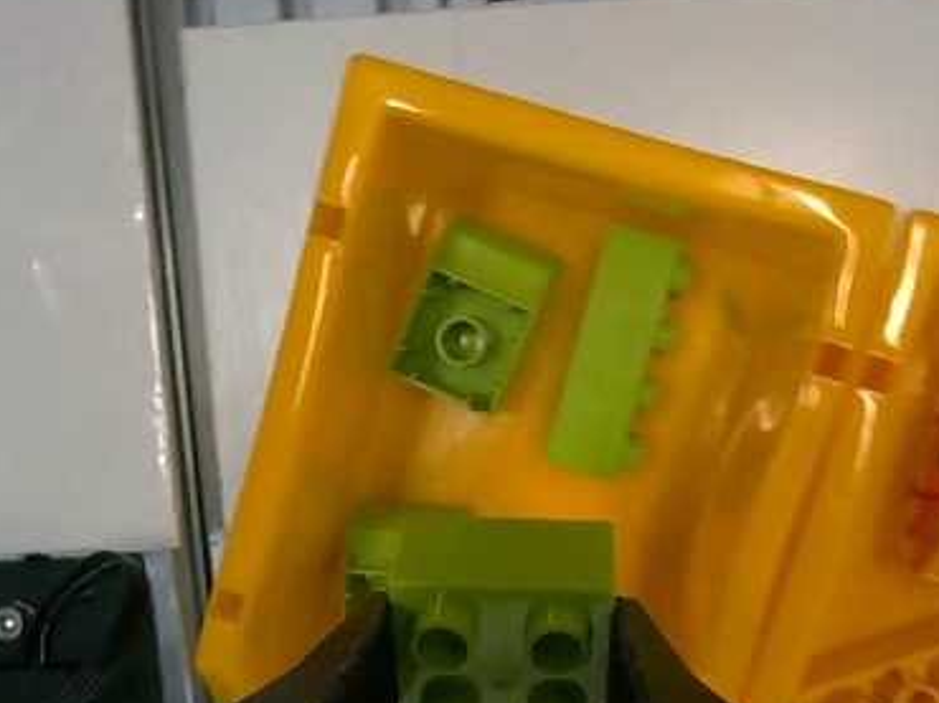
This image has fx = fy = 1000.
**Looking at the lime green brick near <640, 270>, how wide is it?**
Just about 0.7 inches.

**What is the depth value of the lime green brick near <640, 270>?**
Roughly 9.9 inches from the viewpoint.

